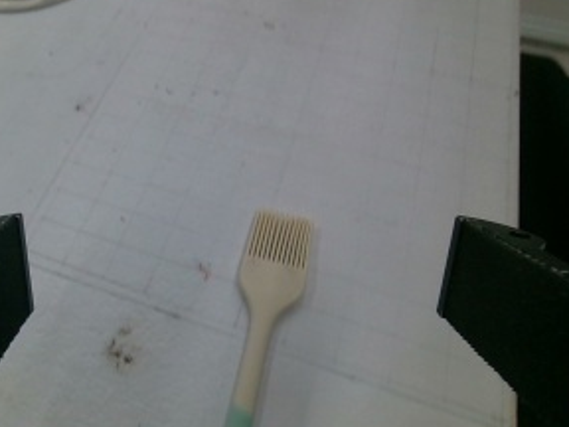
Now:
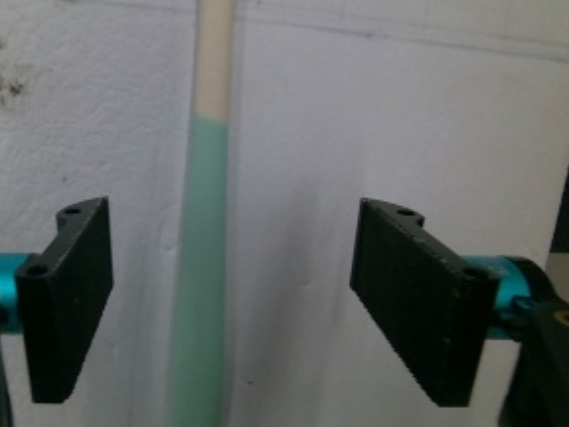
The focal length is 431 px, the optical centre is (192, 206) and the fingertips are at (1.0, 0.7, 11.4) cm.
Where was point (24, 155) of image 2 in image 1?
[119, 403]
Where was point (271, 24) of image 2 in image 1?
[290, 357]
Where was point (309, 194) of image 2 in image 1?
out of view
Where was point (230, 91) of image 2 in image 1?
[258, 393]
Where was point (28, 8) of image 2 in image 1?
[150, 315]
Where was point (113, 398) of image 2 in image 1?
out of view
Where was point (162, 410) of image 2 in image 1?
out of view
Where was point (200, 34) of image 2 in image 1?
[245, 353]
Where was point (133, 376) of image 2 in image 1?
out of view
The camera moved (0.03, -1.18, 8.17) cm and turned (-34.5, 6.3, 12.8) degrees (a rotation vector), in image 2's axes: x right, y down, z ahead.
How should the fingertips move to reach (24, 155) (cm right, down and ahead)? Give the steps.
In image 1: (119, 403)
Lens distortion: small
With the camera's turn undone = (119, 403) rotated by (34.5, -6.3, -12.8) degrees = (91, 149)
Parallax in x = 91 − 24 = 67 px
Pixels from centre = 91 − 192 = -101 px
Depth = (focal length × move right − pixels from centre × move ahead) / parallax = (431 × 0.03 − (-101) × 8.17) / 67 = (12.93 − (-825.17)) / 67 = 838.1 / 67 = 12.5 cm
Right of the camera = (x − centre x) × depth / focal length = (24 − 192) × 12.5 / 431 = -4.9 cm
Down from the camera = (y − centre y) × depth / focal length = (155 − 206) × 12.5 / 431 = -1.5 cm
Offset = (right, down, depth) − fingertips = (-4.9, -1.5, 12.5) − (1.0, 0.7, 11.4) = (-5.9, -2.2, 1.1) cm
If I closed now, would that point be between the fingertips? no
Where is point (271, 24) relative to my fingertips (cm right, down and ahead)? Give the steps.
In image 1: (290, 357)
Lens distortion: small
With the camera's turn undone = (290, 357) rotated by (34.5, -6.3, -12.8) degrees = (240, 71)
Parallax in y = 71 − 24 = 47 px
Pixels from centre = 71 − 206 = -135 px
Depth = (focal length × move down − pixels from centre × move ahead) / parallax = (431 × (-1.18) − (-135) × 8.17) / 47 = (-508.58 − (-1102.95)) / 47 = 594.37 / 47 = 12.6 cm
Right of the camera = (x − centre x) × depth / focal length = (271 − 192) × 12.6 / 431 = 2.3 cm
Down from the camera = (y − centre y) × depth / focal length = (24 − 206) × 12.6 / 431 = -5.3 cm
Offset = (right, down, depth) − fingertips = (2.3, -5.3, 12.6) − (1.0, 0.7, 11.4) = (1.3, -6.0, 1.2) cm
If I closed now, would that point be between the fingertips? no
